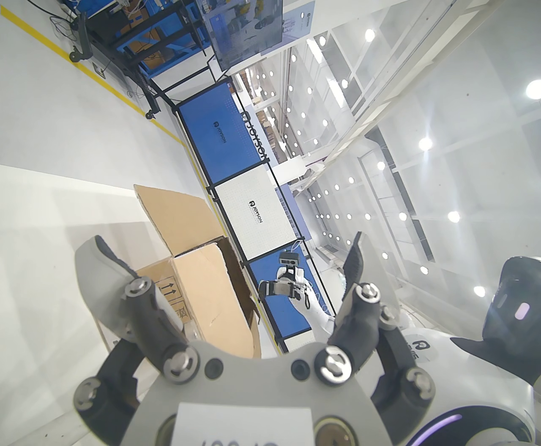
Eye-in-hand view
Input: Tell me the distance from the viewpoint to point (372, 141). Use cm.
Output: It's about 495.0 cm away.
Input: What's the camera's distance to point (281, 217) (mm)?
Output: I'd say 3227 mm.
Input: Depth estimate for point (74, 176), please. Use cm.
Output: Roughly 108.3 cm from the viewpoint.
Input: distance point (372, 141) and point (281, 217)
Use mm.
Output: Somewhere around 3614 mm.
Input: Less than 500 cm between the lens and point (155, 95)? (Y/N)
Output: Y.
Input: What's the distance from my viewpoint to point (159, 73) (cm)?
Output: Point (159, 73) sits about 255.4 cm away.
